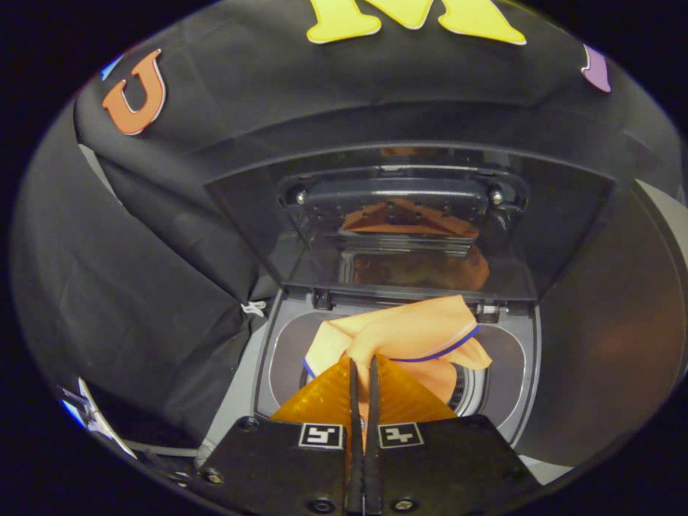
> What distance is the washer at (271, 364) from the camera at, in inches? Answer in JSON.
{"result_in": 11.0}
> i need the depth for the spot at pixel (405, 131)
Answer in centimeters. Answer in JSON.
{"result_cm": 38.9}
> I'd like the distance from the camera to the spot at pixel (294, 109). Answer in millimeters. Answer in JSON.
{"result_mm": 366}
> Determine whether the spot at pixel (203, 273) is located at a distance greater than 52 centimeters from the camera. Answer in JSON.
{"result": true}
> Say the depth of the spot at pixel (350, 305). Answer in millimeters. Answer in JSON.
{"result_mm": 302}
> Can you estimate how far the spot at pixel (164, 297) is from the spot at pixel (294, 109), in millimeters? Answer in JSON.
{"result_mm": 861}
